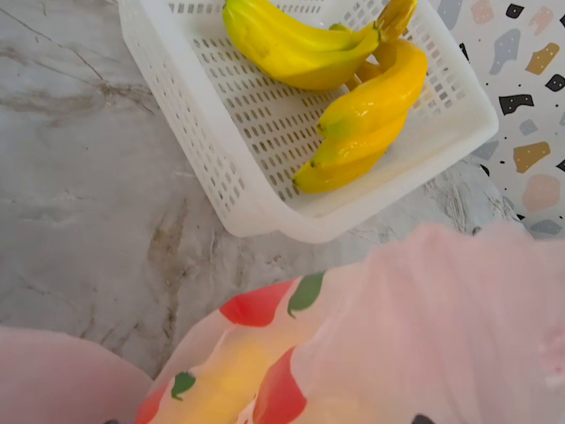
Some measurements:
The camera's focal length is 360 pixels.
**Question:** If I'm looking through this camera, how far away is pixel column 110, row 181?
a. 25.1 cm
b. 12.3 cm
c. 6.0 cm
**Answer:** a. 25.1 cm

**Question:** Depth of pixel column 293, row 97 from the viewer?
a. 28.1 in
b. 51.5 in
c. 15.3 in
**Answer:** c. 15.3 in

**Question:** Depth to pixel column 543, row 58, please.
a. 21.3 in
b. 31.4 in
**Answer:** a. 21.3 in

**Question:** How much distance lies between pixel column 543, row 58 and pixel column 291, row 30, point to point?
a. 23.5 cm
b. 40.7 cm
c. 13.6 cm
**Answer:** b. 40.7 cm

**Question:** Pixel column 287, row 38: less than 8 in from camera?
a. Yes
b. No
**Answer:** b. No

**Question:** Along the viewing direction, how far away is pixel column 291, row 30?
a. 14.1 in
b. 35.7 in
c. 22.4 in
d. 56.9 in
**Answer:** a. 14.1 in

